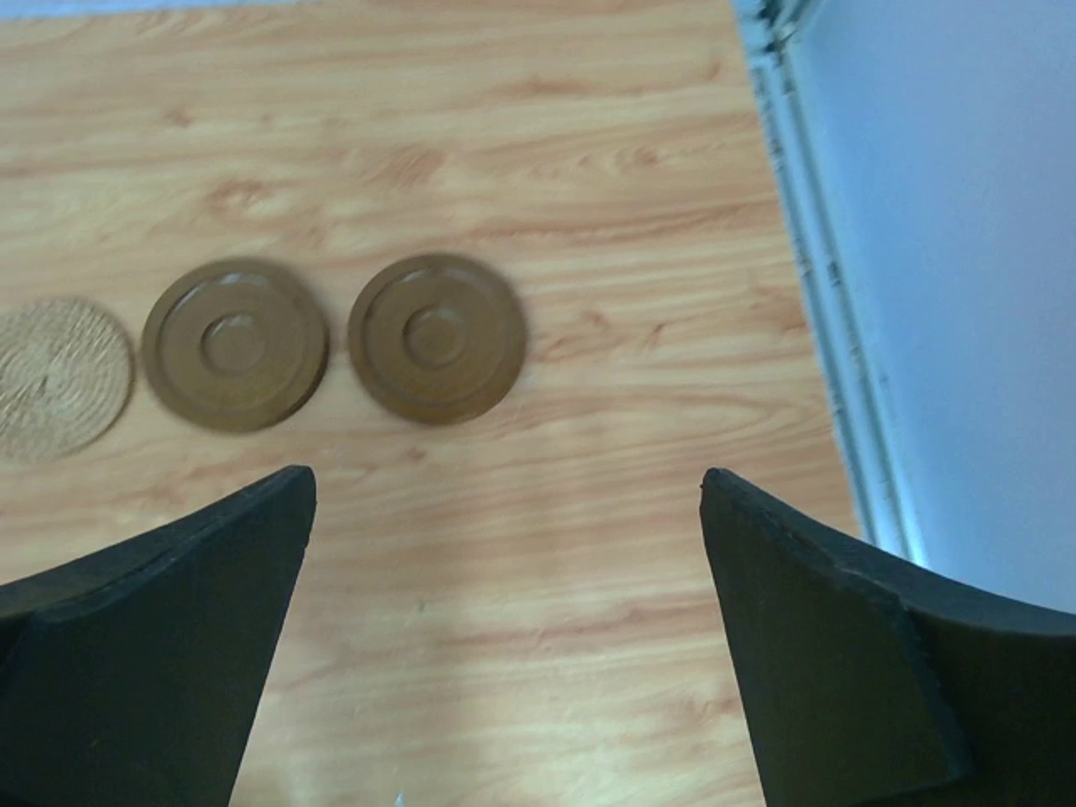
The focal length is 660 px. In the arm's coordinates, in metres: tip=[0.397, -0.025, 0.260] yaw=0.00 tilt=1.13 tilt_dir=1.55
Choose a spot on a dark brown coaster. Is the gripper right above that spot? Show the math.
Dark brown coaster: pixel (434, 327)
Going straight down, the gripper lands at: (497, 539)
Offset right in the picture ≈ -0.041 m
Offset up in the picture ≈ 0.127 m
Picture right, in the arm's axes = (cos(yaw), sin(yaw)) = (cos(0.00), sin(0.00)) = (1.000, 0.000)
Picture up, in the arm's axes = (-sin(yaw), cos(yaw)) = (0.000, 1.000)
Move = offset right × picture right + offset up × picture up = -0.041 × (1.000, 0.000) + 0.127 × (0.000, 1.000) = (-0.041, 0.127) m
New position = tip + move = (0.397, -0.025) + (-0.041, 0.127) = (0.356, 0.102) m
Distance to move = √((-0.041)² + 0.127²) = 0.133 m
Lined up (within 0.02 m)? 0.133 ≥ 0.02, so no
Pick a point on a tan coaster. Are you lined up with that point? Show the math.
Tan coaster: pixel (64, 353)
Going straight down, the gripper lands at: (497, 539)
Offset right in the picture ≈ -0.262 m
Offset up in the picture ≈ 0.106 m
Picture right, in the arm's axes = (cos(yaw), sin(yaw)) = (cos(0.00), sin(0.00)) = (1.000, 0.000)
Picture up, in the arm's axes = (-sin(yaw), cos(yaw)) = (0.000, 1.000)
Move = offset right × picture right + offset up × picture up = -0.262 × (1.000, 0.000) + 0.106 × (0.000, 1.000) = (-0.262, 0.106) m
New position = tip + move = (0.397, -0.025) + (-0.262, 0.106) = (0.135, 0.081) m
Distance to move = √((-0.262)² + 0.106²) = 0.283 m
Lined up (within 0.02 m)? 0.283 ≥ 0.02, so no
